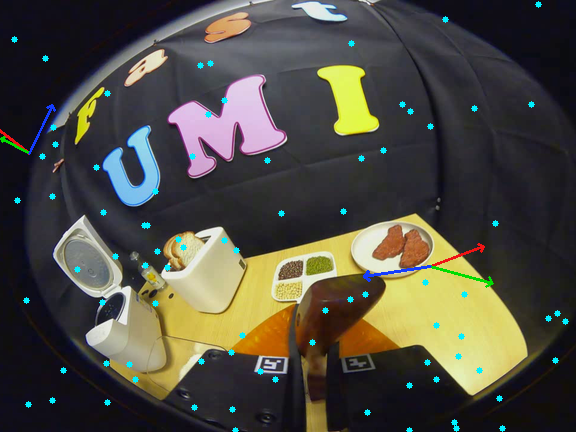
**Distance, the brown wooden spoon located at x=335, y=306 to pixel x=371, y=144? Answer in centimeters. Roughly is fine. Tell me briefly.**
I'd say 63 cm.

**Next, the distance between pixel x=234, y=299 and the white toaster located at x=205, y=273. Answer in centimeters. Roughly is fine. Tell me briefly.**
Somewhere around 12 cm.

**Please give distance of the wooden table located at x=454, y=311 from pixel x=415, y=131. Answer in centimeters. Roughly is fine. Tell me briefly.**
roughly 65 cm

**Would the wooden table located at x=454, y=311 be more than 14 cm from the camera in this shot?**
Yes.

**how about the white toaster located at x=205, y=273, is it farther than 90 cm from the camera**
No.

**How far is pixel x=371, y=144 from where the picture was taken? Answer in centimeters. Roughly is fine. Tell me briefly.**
Close to 55 cm.

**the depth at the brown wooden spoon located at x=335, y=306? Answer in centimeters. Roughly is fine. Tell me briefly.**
The depth is 6 cm.

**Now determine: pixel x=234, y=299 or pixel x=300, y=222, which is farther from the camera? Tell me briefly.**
Pixel x=300, y=222 lies farther out.

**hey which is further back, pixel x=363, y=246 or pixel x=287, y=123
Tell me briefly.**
I think pixel x=287, y=123.

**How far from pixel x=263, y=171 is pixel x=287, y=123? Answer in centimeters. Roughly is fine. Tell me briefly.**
About 19 cm.

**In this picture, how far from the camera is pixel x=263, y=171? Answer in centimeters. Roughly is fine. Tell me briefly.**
Estimated at 59 cm.

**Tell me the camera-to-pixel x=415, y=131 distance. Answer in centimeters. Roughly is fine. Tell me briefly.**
About 51 cm from the camera.

